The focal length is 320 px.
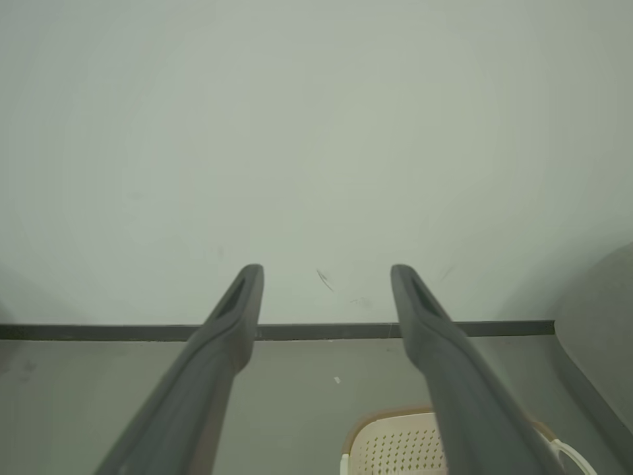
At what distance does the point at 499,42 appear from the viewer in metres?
0.425

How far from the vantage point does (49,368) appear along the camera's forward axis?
0.634 metres

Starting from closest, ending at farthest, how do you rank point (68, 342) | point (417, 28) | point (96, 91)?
1. point (417, 28)
2. point (96, 91)
3. point (68, 342)

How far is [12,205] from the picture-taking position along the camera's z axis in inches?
22.19

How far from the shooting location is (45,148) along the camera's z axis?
0.514 meters

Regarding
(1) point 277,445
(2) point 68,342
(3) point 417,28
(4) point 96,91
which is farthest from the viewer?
(2) point 68,342

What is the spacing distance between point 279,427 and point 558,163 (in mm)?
652

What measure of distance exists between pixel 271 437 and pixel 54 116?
613 mm

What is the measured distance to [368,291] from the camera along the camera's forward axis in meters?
0.657

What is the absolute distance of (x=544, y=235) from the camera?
23.12 inches

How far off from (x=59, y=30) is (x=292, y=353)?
2.174 feet

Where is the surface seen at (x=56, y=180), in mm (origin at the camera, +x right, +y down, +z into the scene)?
(-437, -96, 542)

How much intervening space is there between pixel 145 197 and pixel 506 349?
2.581ft

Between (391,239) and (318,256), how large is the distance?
141mm

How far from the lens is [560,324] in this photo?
0.566 meters

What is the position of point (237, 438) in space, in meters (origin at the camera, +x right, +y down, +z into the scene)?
(-0.129, 0.330, 0.533)

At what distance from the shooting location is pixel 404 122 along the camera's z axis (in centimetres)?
48.7

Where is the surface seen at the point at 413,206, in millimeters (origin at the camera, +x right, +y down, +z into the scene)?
(171, -55, 560)

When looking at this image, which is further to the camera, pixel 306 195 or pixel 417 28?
pixel 306 195

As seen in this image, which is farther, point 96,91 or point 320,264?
point 320,264

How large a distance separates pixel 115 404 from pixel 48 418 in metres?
0.107

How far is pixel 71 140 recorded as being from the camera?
1.665 feet
